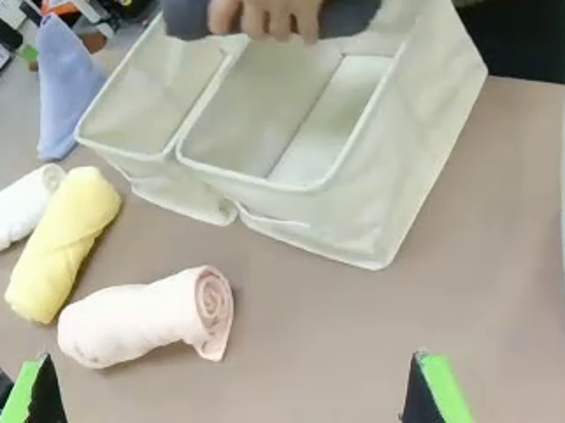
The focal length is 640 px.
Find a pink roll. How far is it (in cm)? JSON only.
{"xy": [120, 323], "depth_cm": 67.9}
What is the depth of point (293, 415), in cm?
58.4
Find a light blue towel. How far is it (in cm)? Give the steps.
Location: (72, 79)
Endpoints: (69, 28), (72, 147)
Apparent size = sqrt((72 - 69)**2 + (147 - 28)**2) = 119 px
True size ~ 21.0 cm
Depth = focal length * true size / apparent size = 640 * 21.0 / 119 = 112.9 cm
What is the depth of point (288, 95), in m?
0.773
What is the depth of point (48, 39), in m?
1.043
